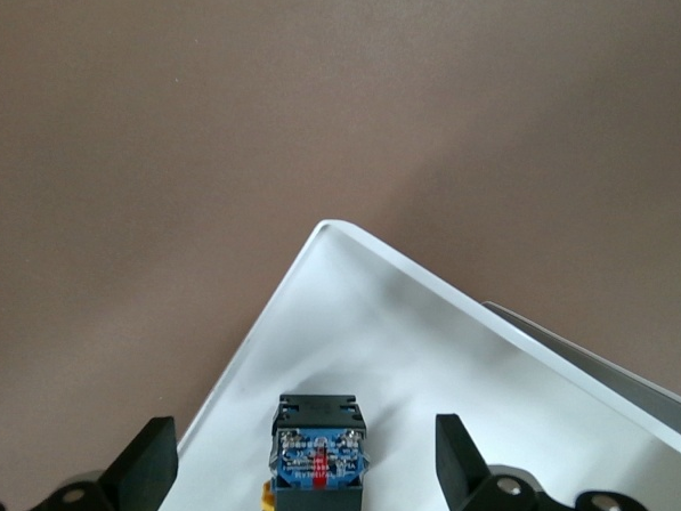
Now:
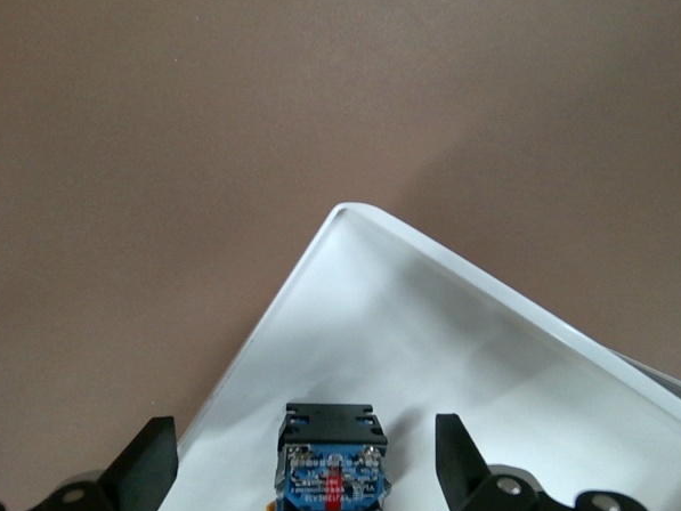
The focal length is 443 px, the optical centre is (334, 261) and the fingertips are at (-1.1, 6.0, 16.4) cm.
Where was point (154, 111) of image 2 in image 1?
[157, 127]
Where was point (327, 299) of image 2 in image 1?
[315, 303]
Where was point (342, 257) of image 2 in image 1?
[328, 266]
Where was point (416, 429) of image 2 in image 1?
[395, 416]
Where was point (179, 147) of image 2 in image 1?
[181, 160]
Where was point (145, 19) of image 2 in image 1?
[147, 42]
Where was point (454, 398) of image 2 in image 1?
[432, 392]
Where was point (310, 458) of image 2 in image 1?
[299, 440]
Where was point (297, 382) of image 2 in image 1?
[289, 376]
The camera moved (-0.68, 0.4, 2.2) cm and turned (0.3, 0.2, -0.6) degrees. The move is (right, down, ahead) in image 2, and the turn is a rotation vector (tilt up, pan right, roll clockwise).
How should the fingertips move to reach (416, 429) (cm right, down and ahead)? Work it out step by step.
Match in image 1: (395, 416)
Lens distortion: small
Corrected for the turn = (395, 416) rotated by (-0.3, -0.2, 0.6) degrees = (392, 419)
Parallax in x = 392 - 416 = -24 px
Pixels from centre = 392 - 334 = 58 px
Depth = (focal length * move right - pixels from centre * move ahead) / parallax = (443 * (-0.68) - 58 * 2.2) / (-24) = (-301.24 - 127.6) / (-24) = -428.84 / (-24) = 17.9 cm
Right of the camera = (x - centre x) * depth / focal length = (416 - 334) * 17.9 / 443 = 3.3 cm
Down from the camera = (y - centre y) * depth / focal length = (429 - 261) * 17.9 / 443 = 6.8 cm
Offset = (right, down, depth) - fingertips = (3.3, 6.8, 17.9) - (-1.1, 6.0, 16.4) = (4.4, 0.8, 1.5) cm
Between the fingers? maybe
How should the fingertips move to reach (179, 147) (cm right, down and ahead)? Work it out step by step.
Match in image 1: (181, 160)
Lens distortion: small
Corrected for the turn = (181, 160) rotated by (-0.3, -0.2, 0.6) degrees = (181, 161)
Parallax in y = 161 - 147 = 14 px
Pixels from centre = 161 - 261 = -100 px
Depth = (focal length * move down - pixels from centre * move ahead) / parallax = (443 * 0.4 - (-100) * 2.2) / 14 = (177.2 - (-220)) / 14 = 397.2 / 14 = 28.4 cm
Right of the camera = (x - centre x) * depth / focal length = (179 - 334) * 28.4 / 443 = -9.9 cm
Down from the camera = (y - centre y) * depth / focal length = (147 - 261) * 28.4 / 443 = -7.3 cm
Offset = (right, down, depth) - fingertips = (-9.9, -7.3, 28.4) - (-1.1, 6.0, 16.4) = (-8.8, -13.3, 12.0) cm
Between the fingers? no
